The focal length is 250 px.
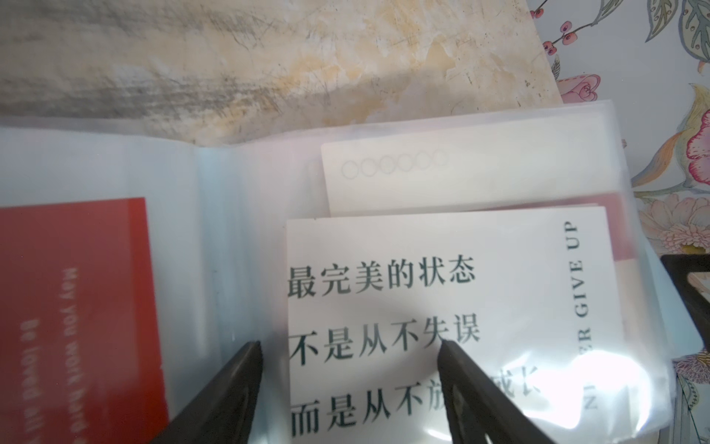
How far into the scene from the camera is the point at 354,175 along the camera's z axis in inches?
4.44

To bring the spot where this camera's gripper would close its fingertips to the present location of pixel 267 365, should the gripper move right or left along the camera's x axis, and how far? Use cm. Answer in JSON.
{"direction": "left", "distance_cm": 3.3}

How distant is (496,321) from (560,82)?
516mm

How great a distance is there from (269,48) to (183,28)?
0.123 feet

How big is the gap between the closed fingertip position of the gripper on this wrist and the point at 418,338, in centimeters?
2.6

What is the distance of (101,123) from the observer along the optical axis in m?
0.09

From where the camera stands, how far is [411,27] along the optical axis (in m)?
0.20

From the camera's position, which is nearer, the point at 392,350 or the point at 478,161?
the point at 392,350

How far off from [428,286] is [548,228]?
0.199 feet

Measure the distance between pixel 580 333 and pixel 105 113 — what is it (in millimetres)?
203

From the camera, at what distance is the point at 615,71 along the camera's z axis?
1.244 feet

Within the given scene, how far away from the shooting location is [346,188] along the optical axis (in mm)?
111

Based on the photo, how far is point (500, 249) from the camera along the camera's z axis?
10.6 cm

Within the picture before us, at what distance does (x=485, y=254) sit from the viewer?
105 millimetres

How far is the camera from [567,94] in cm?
42.8

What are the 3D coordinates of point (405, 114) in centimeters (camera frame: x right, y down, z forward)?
(3.8, -6.7, 17.6)

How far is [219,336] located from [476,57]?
305 mm

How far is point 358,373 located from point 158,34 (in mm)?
150

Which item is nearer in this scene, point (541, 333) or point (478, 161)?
point (541, 333)

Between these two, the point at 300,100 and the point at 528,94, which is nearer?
the point at 300,100

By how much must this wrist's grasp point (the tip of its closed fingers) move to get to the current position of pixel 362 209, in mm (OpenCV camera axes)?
(5, -53, 15)

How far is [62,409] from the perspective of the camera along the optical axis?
0.211 feet

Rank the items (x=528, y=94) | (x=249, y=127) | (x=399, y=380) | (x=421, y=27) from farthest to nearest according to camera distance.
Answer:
1. (x=528, y=94)
2. (x=421, y=27)
3. (x=249, y=127)
4. (x=399, y=380)

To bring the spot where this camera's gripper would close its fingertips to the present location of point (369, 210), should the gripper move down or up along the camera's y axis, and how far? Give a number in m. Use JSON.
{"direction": "up", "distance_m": 0.053}

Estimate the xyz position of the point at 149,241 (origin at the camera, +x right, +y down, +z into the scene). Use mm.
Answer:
(-68, 8, 84)

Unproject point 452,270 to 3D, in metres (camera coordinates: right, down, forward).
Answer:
(0.041, 0.021, 0.102)

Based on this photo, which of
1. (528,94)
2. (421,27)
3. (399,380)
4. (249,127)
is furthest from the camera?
(528,94)
